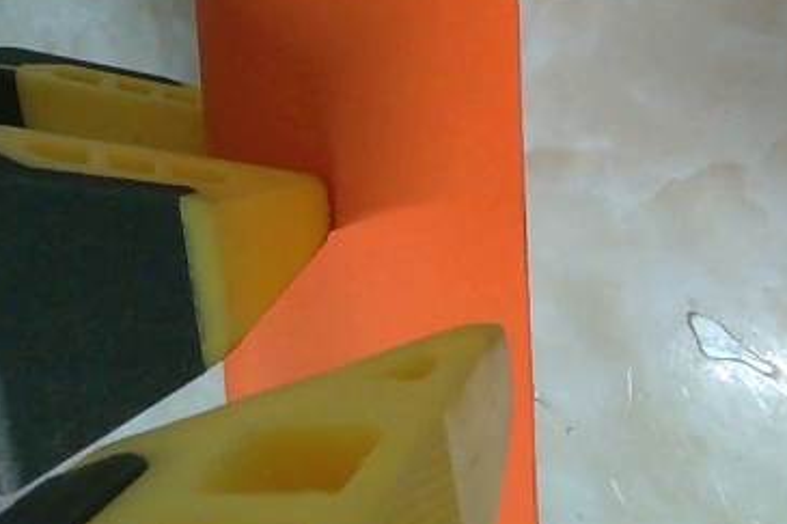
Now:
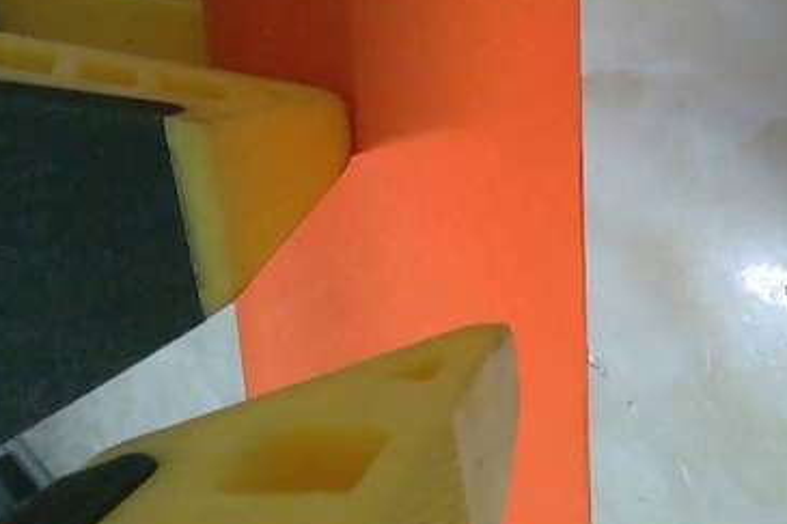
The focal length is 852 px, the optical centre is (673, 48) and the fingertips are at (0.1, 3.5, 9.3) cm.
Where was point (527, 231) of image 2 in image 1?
[481, 286]
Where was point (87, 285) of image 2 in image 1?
[109, 340]
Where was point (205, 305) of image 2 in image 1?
[206, 357]
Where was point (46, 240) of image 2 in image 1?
[78, 302]
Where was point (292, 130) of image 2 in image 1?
[282, 208]
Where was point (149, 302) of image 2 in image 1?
[160, 355]
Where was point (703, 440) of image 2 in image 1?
[629, 456]
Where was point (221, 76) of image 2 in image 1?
[222, 164]
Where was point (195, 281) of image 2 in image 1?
[198, 336]
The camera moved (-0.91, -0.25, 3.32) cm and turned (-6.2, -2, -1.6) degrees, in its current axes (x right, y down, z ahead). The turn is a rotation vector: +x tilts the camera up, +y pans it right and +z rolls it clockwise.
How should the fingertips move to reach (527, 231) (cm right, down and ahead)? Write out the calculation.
Same point in image 1: (481, 286)
Lens distortion: small
Without the rotation = (481, 286) rotated by (6.2, 2, 1.6) degrees = (511, 183)
Parallax in y = 183 - 231 = -48 px
Pixels from centre = 183 - 48 = 135 px
Depth = (focal length * move down - pixels from centre * move ahead) / parallax = (852 * (-0.25) - 135 * 3.32) / (-48) = (-213 - 448.2) / (-48) = -661.2 / (-48) = 13.8 cm
Right of the camera = (x - centre x) * depth / focal length = (527 - 673) * 13.8 / 852 = -2.4 cm
Down from the camera = (y - centre y) * depth / focal length = (231 - 48) * 13.8 / 852 = 3.0 cm
Offset = (right, down, depth) - fingertips = (-2.4, 3.0, 13.8) - (0.1, 3.5, 9.3) = (-2.5, -0.5, 4.5) cm
Would the fingertips close on that exact spot? no
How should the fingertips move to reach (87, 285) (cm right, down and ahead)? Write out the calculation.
Same point in image 1: (109, 340)
Lens distortion: small
Without the rotation = (109, 340) rotated by (6.2, 2, 1.6) degrees = (160, 221)
Parallax in x = 160 - 87 = 73 px
Pixels from centre = 160 - 673 = -513 px
Depth = (focal length * move right - pixels from centre * move ahead) / parallax = (852 * (-0.91) - (-513) * 3.32) / 73 = (-775.32 - (-1703.16)) / 73 = 927.84 / 73 = 12.7 cm
Right of the camera: about -8.9 cm
Down from the camera: about 3.6 cm
Offset = (right, down, depth) - fingertips = (-8.9, 3.6, 12.7) - (0.1, 3.5, 9.3) = (-9.0, 0.1, 3.4) cm
Would the fingertips close on that exact spot? no
